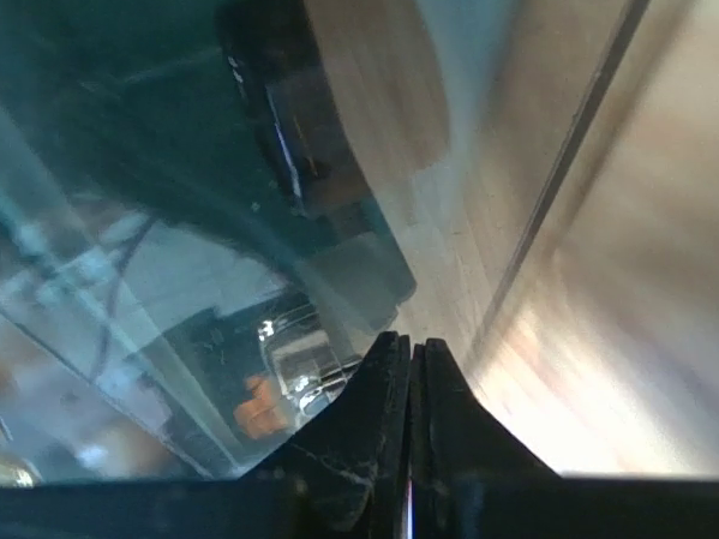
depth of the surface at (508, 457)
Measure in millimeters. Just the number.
84
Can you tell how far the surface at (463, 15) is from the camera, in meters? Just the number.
0.142
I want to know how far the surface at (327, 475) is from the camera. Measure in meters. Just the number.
0.079
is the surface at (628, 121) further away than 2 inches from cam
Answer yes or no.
yes
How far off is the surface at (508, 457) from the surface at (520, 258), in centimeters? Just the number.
8.6
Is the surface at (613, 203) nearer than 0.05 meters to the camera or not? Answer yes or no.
no
